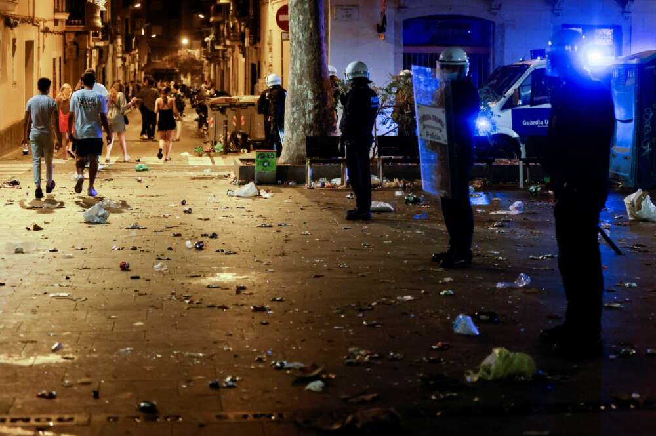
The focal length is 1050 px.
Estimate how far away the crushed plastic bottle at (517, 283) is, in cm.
854.7
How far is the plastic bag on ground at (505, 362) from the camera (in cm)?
579.7
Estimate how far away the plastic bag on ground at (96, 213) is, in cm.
1228.9
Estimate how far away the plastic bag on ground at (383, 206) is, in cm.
1363.3
